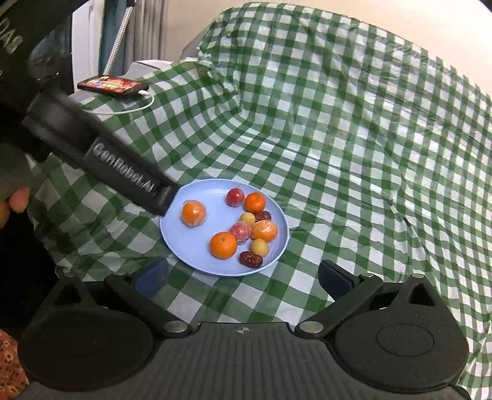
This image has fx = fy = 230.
A grasp on the orange fruit located at (x=223, y=243) requires a jaw opening of about 38 mm.
Relative to the camera, the green checked cloth located at (x=369, y=141) sits at a depth of 568 mm.
Along the camera's viewing axis, the orange fruit located at (x=223, y=243) is 306 mm out.
